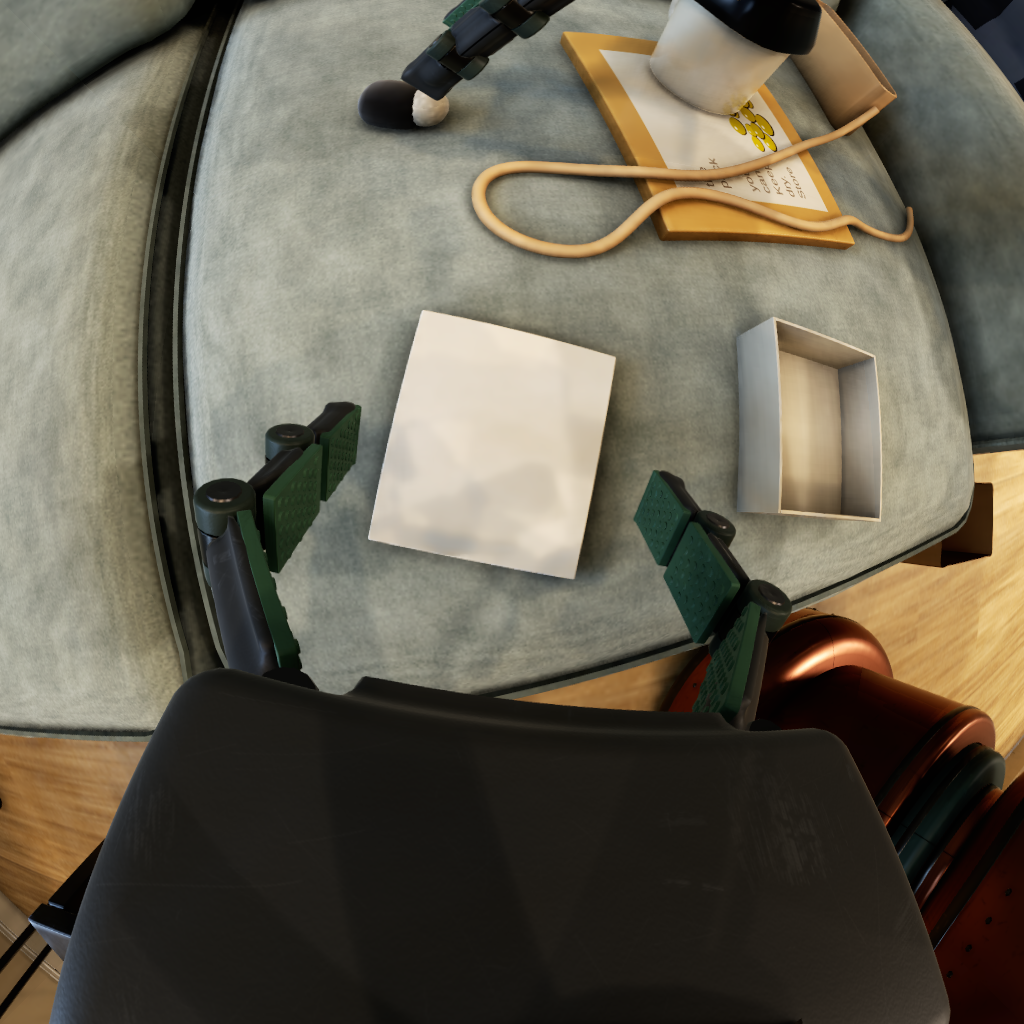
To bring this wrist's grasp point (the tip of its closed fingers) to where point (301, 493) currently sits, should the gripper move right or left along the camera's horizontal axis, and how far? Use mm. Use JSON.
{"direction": "left", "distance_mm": 56}

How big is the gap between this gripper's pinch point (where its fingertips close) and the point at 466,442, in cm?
4.9

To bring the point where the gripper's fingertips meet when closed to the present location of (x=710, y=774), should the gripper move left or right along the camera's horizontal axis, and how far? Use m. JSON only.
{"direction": "right", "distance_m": 0.025}

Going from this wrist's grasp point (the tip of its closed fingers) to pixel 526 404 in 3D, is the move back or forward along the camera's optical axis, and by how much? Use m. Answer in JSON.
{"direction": "forward", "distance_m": 0.045}

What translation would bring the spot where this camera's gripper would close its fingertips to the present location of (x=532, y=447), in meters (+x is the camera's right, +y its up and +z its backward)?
(0.012, 0.017, -0.046)

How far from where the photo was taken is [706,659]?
699mm

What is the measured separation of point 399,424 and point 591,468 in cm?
9.3

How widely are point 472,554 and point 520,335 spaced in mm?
108

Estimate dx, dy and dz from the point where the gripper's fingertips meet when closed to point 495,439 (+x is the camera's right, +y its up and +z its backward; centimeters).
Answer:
(-0.6, 2.0, -4.4)

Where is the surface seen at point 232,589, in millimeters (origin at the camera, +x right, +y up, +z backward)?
(-55, -15, -79)

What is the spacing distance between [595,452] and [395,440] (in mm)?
95

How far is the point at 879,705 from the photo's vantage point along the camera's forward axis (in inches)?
17.27

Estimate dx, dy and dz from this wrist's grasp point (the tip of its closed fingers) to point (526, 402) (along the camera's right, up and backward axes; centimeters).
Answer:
(0.9, 3.8, -4.5)

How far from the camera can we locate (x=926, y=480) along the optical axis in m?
0.286

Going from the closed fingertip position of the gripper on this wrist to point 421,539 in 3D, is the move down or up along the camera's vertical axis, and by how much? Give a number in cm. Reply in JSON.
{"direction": "down", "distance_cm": 2.6}

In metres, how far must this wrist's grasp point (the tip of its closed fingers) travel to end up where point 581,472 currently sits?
0.061

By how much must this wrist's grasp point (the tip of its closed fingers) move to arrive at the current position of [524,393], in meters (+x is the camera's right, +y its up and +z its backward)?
(0.008, 0.043, -0.045)

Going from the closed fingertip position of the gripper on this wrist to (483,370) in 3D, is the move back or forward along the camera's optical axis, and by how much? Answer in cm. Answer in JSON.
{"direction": "forward", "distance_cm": 4.2}

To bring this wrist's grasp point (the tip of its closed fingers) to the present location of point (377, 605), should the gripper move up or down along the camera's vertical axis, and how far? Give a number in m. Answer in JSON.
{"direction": "down", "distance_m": 0.062}

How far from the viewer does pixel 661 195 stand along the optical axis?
8.58 inches
